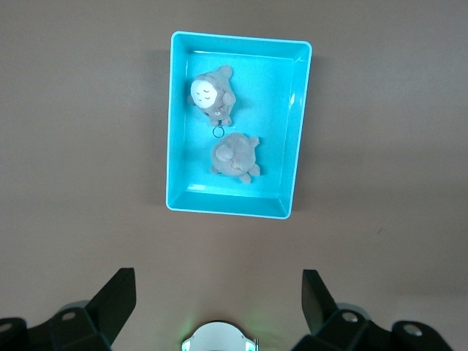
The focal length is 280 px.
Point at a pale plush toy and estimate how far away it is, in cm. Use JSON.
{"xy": [232, 155], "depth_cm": 54.1}
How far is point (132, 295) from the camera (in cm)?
14.9
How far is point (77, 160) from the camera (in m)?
0.632
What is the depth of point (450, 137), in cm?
61.2
